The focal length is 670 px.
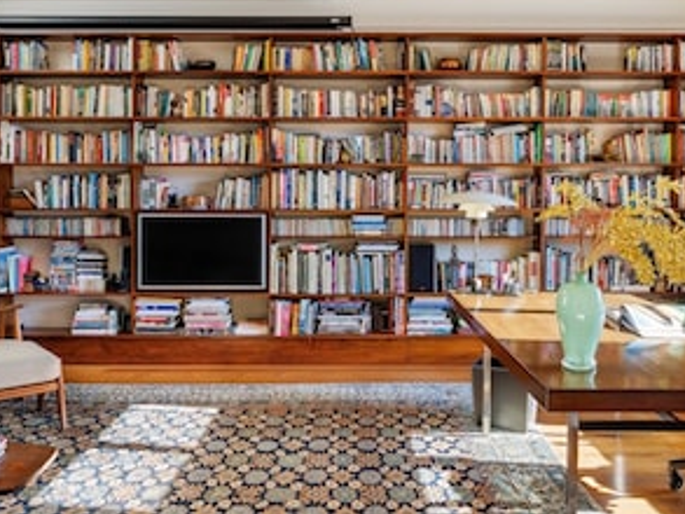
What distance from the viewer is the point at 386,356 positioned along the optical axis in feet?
15.4

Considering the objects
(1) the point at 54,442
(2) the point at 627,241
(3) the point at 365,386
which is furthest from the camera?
(3) the point at 365,386

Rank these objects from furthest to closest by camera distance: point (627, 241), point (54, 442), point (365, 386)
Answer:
point (365, 386)
point (54, 442)
point (627, 241)

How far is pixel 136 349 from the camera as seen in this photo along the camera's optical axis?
472cm

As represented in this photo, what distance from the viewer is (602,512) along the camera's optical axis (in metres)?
2.64

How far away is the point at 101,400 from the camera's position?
3995mm

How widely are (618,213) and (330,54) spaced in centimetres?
281

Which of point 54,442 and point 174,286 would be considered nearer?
point 54,442

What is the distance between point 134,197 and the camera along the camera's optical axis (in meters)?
4.69

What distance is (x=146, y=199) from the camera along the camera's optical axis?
4.73 metres

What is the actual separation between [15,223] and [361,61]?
8.96ft

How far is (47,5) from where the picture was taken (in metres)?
4.78

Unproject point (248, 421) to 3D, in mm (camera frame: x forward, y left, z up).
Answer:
(3647, 488, -851)

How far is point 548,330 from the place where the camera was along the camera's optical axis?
2.60m

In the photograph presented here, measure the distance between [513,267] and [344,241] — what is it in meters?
1.21

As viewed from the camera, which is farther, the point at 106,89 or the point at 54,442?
the point at 106,89

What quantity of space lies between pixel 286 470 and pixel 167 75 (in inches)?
115

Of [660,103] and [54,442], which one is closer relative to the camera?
[54,442]

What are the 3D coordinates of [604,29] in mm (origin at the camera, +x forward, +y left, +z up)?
(4583, -1856, 1624)

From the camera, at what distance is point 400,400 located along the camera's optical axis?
13.1 ft

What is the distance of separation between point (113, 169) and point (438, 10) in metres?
2.61

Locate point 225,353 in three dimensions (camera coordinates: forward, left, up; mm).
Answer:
(4716, 797, -645)

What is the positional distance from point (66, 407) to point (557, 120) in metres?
3.54
